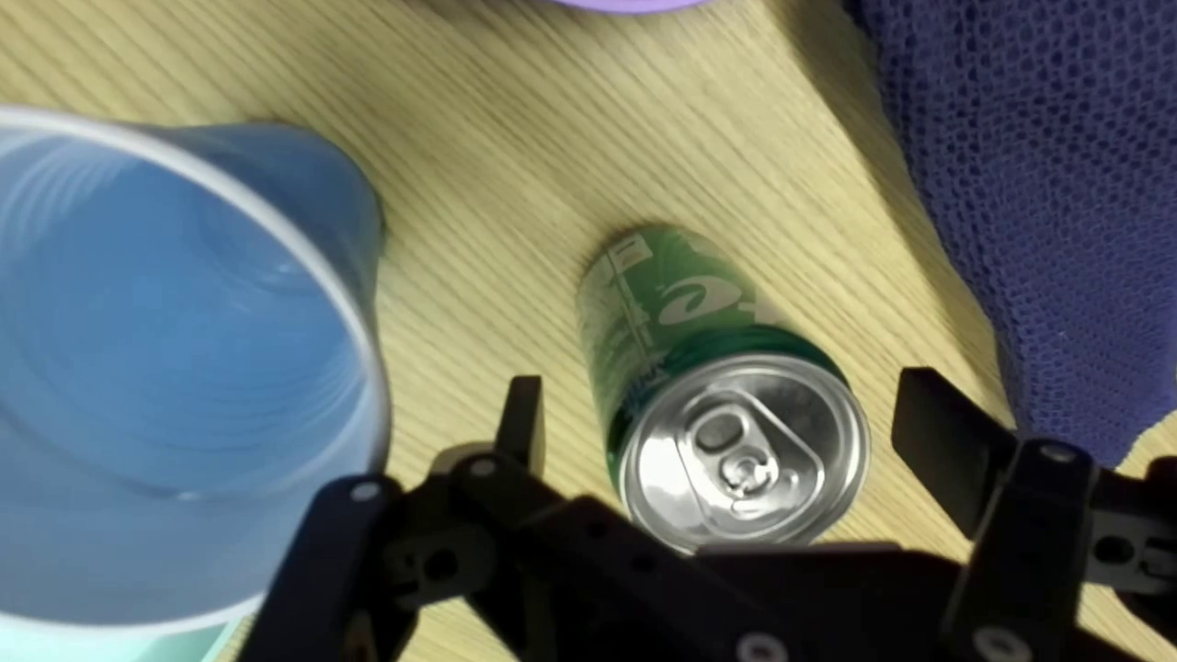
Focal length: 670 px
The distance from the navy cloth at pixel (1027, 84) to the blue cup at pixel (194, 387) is 9 inches.
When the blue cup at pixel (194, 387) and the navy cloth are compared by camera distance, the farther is the navy cloth.
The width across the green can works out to 2 inches.
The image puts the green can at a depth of 5 inches.
